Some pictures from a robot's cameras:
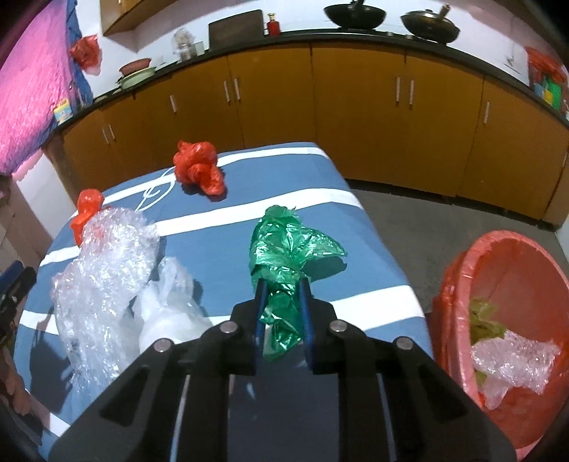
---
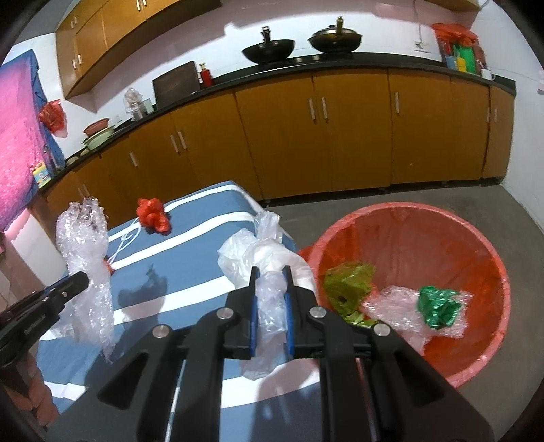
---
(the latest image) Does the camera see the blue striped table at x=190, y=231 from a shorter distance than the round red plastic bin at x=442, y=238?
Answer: No.
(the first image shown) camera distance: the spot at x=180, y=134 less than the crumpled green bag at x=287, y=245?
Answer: No.
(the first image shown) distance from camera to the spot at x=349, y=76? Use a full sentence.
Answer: From the lens, the spot at x=349, y=76 is about 69.1cm away.
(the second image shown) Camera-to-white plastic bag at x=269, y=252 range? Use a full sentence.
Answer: The camera is separated from the white plastic bag at x=269, y=252 by 12.6cm.
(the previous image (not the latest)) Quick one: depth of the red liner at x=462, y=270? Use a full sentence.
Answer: The red liner at x=462, y=270 is at a depth of 14.8cm.
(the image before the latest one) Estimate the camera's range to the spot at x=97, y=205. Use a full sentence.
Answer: In camera coordinates, the spot at x=97, y=205 has a depth of 21.8cm.
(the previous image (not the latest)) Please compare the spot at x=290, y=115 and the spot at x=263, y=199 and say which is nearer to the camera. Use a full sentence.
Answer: Of the spot at x=290, y=115 and the spot at x=263, y=199, nearest the camera position is the spot at x=263, y=199.
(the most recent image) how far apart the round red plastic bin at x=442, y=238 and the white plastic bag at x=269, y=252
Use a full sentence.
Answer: The white plastic bag at x=269, y=252 lies at a distance from the round red plastic bin at x=442, y=238 of about 30.9cm.
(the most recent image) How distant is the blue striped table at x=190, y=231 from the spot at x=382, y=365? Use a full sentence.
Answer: The estimated distance from the blue striped table at x=190, y=231 to the spot at x=382, y=365 is 35.5cm.
